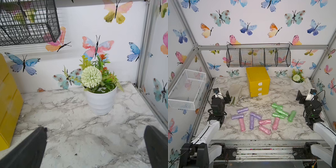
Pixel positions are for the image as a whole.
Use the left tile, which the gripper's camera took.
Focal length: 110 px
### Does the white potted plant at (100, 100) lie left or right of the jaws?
right

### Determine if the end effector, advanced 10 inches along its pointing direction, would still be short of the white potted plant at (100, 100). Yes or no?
no

